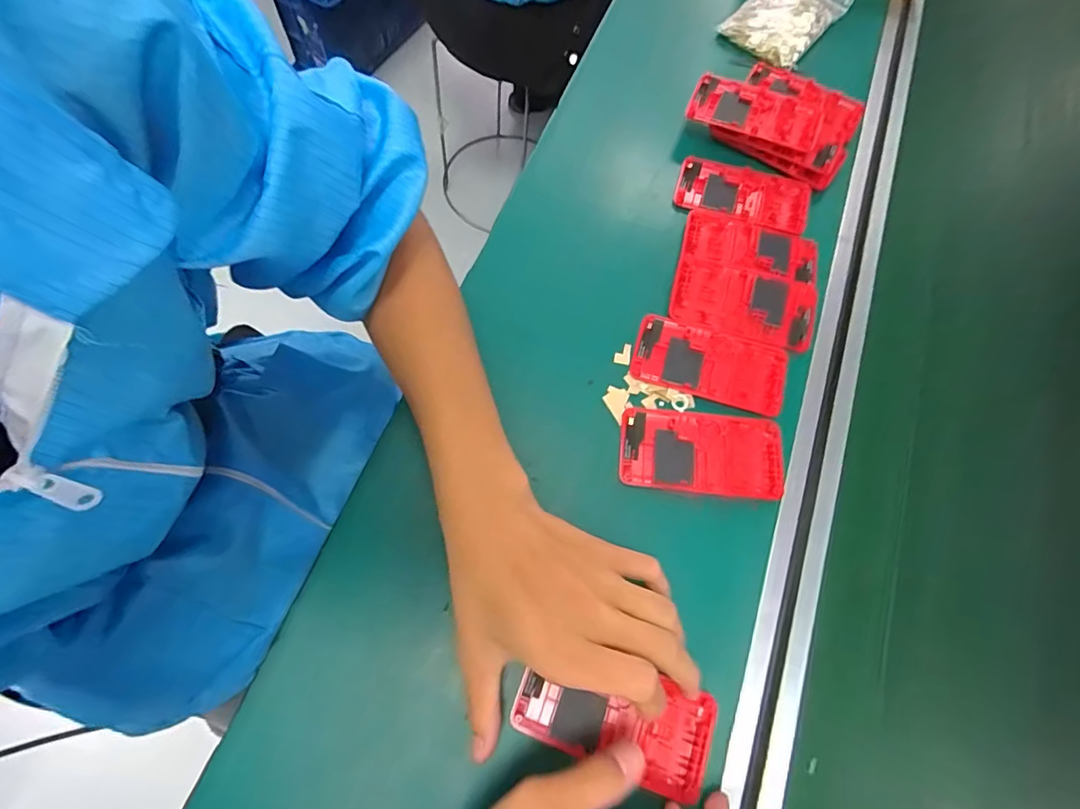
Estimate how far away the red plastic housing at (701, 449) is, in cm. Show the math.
Edges: (620, 445), (784, 462)
Real span ≈ 12.5 cm
Apparent span = sqrt((784 - 620)^2 + (462 - 445)^2) = 165 px
Focal length ≈ 490 px
Depth = focal length * real span / apparent span = 490 * 12.5 / 165 = 37.1 cm
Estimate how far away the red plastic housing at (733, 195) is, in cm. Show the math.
Edges: (677, 180), (808, 211)
Real span ≈ 12.9 cm
Apparent span = sqrt((808 - 677)^2 + (211 - 180)^2) = 135 px
Depth = focal length * real span / apparent span = 490 * 12.9 / 135 = 46.8 cm
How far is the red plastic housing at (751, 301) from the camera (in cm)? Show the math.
Edges: (671, 289), (815, 320)
Real span ≈ 12.5 cm
Apparent span = sqrt((815 - 671)^2 + (320 - 289)^2) = 147 px
Depth = focal length * real span / apparent span = 490 * 12.5 / 147 = 41.7 cm
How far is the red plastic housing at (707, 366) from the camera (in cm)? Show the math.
Edges: (634, 343), (785, 387)
Real span ≈ 12.8 cm
Apparent span = sqrt((785 - 634)^2 + (387 - 343)^2) = 157 px
Depth = focal length * real span / apparent span = 490 * 12.8 / 157 = 39.9 cm
